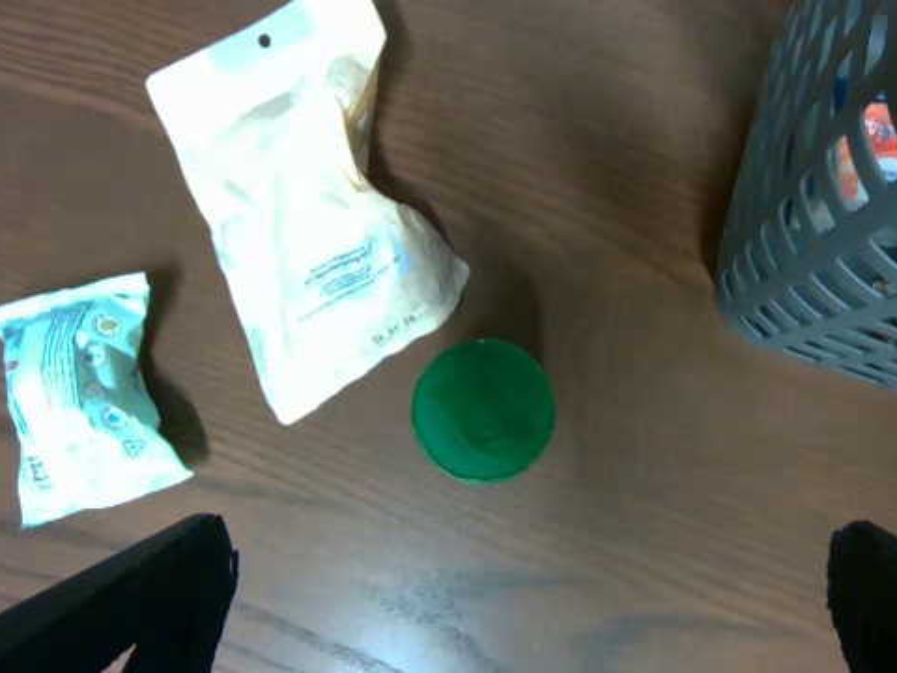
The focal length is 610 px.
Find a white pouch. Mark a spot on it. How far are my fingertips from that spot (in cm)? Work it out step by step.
Where the fingertips would meet: at (526, 552), depth ≈ 9.5 cm
White pouch: at (99, 458), depth ≈ 29.7 cm
Ahead = object depth − fingertip depth = 29.7 − 9.5 = 20.2 cm
Right of the fingertips ≈ -21.3 cm
Down from the fingertips ≈ 2.6 cm
Straight-line distance = √(ahead² + right² + down²) = √(20.2² + (-21.3)² + 2.6²) = 29.5 cm
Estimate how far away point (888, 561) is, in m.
0.08
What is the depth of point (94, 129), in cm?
37.1
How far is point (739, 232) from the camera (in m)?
0.31
